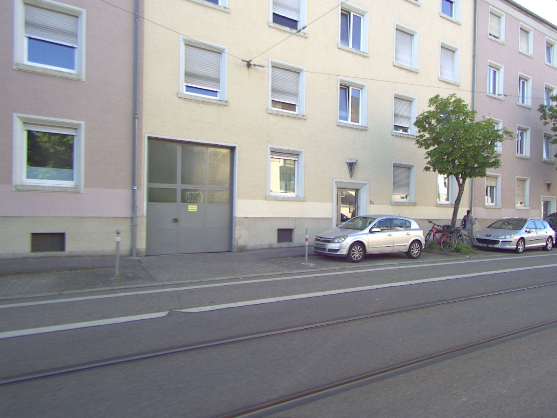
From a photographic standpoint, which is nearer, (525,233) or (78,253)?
(78,253)

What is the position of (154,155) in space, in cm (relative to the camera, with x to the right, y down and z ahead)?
(-408, -168, 1136)

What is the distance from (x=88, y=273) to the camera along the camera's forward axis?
816 cm

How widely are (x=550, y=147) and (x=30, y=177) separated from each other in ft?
98.0

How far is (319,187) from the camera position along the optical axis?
559 inches

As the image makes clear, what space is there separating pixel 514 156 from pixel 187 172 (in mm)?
20631

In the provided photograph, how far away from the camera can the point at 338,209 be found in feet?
49.5

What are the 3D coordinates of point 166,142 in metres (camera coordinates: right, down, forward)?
(-3.72, -2.12, 11.54)

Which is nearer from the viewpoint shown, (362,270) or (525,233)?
(362,270)

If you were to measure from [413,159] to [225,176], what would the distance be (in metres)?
9.52

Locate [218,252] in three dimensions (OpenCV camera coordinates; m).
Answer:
(-2.13, 1.47, 12.16)

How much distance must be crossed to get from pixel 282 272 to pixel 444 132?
825 cm

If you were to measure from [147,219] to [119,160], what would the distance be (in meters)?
1.99

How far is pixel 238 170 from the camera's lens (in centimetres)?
1245

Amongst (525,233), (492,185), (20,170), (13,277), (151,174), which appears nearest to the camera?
(13,277)

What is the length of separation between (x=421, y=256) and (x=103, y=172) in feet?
35.1

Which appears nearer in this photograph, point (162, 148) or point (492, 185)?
point (162, 148)

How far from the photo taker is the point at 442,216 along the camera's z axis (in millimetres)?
17977

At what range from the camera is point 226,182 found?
1333cm

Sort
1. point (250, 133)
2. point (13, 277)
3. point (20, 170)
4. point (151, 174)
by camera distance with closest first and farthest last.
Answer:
point (13, 277), point (20, 170), point (151, 174), point (250, 133)

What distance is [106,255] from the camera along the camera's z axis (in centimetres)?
1041

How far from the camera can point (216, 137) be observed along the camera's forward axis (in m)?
12.0

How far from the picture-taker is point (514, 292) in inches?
257
